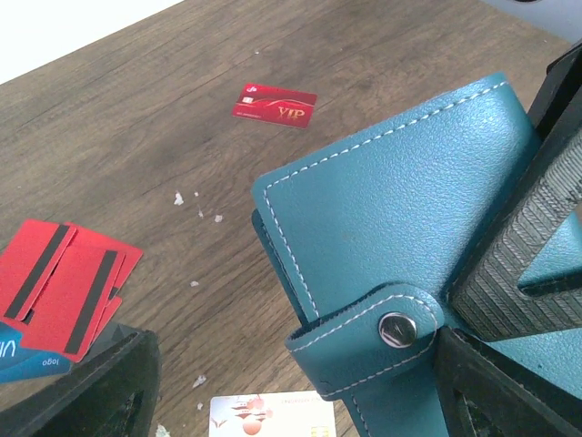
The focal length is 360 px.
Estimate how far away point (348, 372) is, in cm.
9.7
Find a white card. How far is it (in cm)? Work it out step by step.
Position in the image: (297, 413)
Edges: (210, 414), (333, 414)
Size in pixels = 333 - 210 = 123 px
Real size ~ 8.5 cm
Distance from the camera = focal length * real size / size in pixels = 360 * 8.5 / 123 = 24.9 cm
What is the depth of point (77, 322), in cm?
27.6
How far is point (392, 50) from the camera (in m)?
0.441
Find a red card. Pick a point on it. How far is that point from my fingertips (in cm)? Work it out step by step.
Where the fingertips would meet: pixel (296, 351), depth ~ 9.5 cm
Red card: pixel (261, 102), depth ~ 39.8 cm
Ahead = object depth - fingertip depth = 39.8 - 9.5 = 30.3 cm
Right of the fingertips ~ -3.8 cm
Down from the fingertips ~ -16.8 cm
Straight-line distance = sqrt(ahead**2 + right**2 + down**2) = sqrt(30.3**2 + (-3.8)**2 + (-16.8)**2) = 34.9 cm
